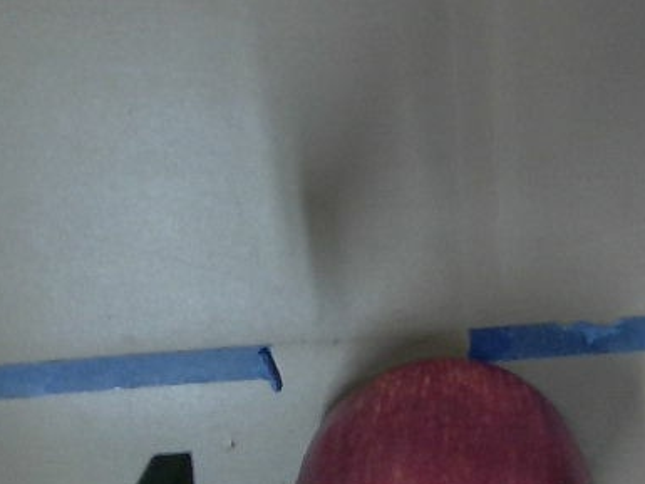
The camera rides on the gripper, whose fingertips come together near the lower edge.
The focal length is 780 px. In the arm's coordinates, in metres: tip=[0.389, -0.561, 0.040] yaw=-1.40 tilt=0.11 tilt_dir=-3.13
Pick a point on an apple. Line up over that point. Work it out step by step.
Apple: at (444, 478)
Spot straight below the gripper: (425, 466)
Gap right in the image ≈ 0.002 m
Gap up in the image ≈ 0.003 m
Image right, in the arm's axes = (cos(yaw), sin(yaw)) = (cos(-1.40), sin(-1.40)) = (0.170, -0.985)
Image up, in the arm's axes = (-sin(yaw), cos(yaw)) = (0.985, 0.170)
Move = gap right · image right + gap up · image up = 0.002 · (0.170, -0.985) + 0.003 · (0.985, 0.170) = (0.003, -0.001) m
Goal = tip + move = (0.389, -0.561) + (0.003, -0.001) = (0.392, -0.562) m
Length of the move = √(0.003² + (-0.001)²) = 0.003 m
Lined up to begin with (within 0.02 m)? 0.003 < 0.02, so yes
